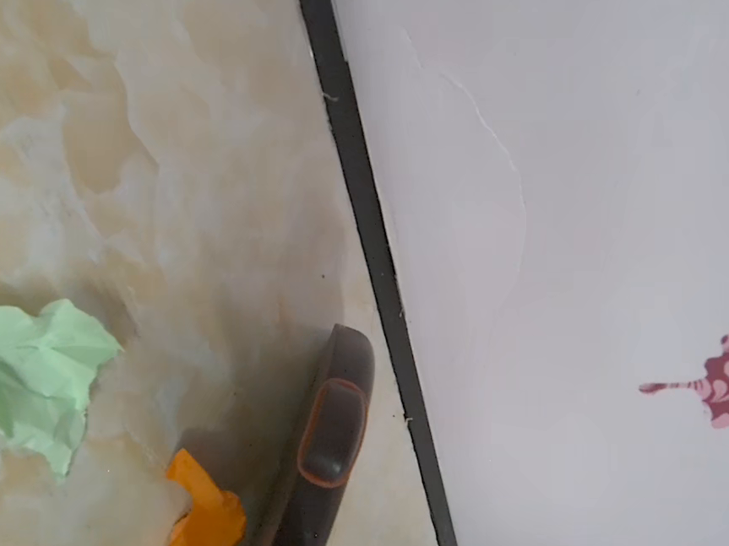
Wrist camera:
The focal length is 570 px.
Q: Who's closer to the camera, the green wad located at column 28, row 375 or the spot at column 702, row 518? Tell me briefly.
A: The green wad located at column 28, row 375, I think.
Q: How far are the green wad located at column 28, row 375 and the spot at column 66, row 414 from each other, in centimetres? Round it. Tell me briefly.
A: Somewhere around 2 centimetres.
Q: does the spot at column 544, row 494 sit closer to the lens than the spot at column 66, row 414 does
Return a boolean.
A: false
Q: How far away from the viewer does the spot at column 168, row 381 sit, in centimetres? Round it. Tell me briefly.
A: 20 centimetres.
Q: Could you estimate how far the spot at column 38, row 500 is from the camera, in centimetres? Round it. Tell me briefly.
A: Approximately 16 centimetres.
